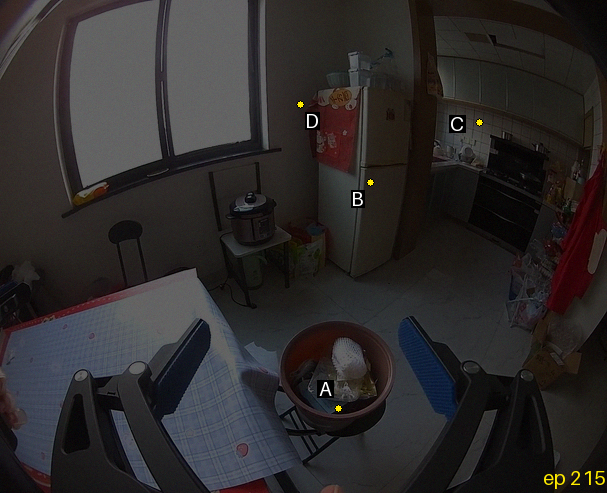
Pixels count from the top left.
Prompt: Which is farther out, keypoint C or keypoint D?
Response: keypoint C

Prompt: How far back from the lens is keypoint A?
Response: about 0.43 m

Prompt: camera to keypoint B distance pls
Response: about 1.36 m

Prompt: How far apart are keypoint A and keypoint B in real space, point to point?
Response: about 1.26 m

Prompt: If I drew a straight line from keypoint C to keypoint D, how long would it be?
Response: about 2.60 m

